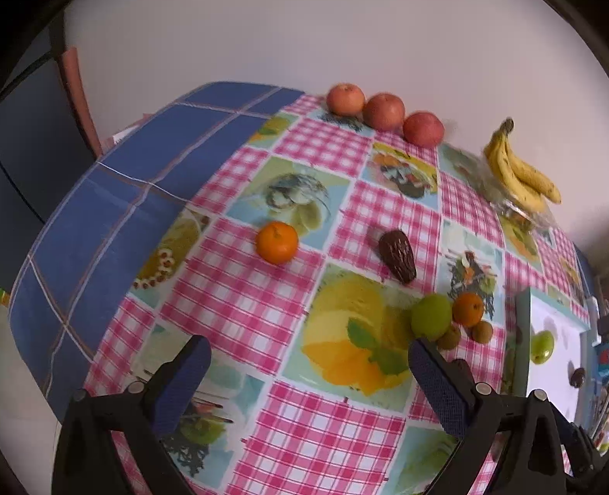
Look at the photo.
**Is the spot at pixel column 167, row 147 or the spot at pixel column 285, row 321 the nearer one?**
spot at pixel column 285, row 321

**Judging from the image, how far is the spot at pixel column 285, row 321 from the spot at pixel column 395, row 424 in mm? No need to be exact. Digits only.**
136

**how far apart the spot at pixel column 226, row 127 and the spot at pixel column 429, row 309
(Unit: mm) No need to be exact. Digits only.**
386

